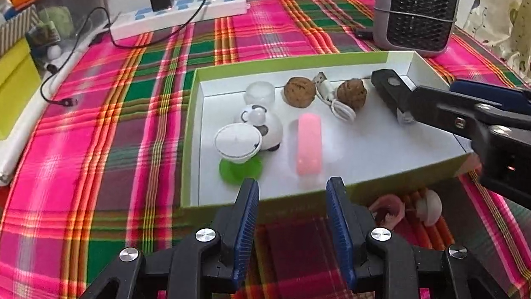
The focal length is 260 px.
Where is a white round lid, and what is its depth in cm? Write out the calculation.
Pixel: (236, 141)
Endpoints: (214, 142), (261, 142)
Apparent size = 261 - 214 = 47 px
Actual size ≈ 3.2 cm
Depth = focal length · actual size / apparent size = 260 · 3.2 / 47 = 17.7 cm
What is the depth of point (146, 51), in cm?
33.1
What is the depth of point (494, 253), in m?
0.134
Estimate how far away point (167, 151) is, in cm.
20.4
